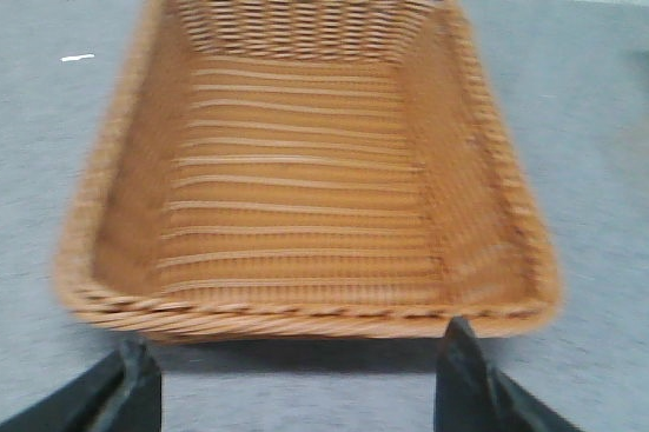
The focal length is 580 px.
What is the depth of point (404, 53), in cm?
48.9
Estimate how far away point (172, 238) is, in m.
0.348
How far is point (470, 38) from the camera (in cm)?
43.0
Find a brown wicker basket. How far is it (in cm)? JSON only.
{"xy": [303, 175], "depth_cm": 39.7}
